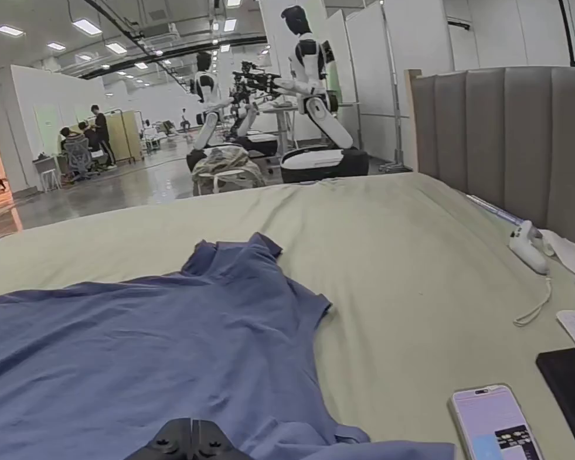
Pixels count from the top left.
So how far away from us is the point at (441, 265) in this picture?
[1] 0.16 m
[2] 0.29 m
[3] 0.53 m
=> [3] 0.53 m
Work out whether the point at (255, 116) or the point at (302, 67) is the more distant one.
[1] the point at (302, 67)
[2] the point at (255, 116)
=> [2] the point at (255, 116)
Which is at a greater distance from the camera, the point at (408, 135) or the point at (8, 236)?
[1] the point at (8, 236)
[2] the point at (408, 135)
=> [2] the point at (408, 135)
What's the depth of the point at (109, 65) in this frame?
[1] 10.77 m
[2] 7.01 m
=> [2] 7.01 m
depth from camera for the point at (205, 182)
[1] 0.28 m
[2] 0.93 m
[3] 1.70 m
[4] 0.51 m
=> [3] 1.70 m
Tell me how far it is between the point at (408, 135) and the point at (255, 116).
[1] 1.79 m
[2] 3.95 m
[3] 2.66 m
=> [3] 2.66 m
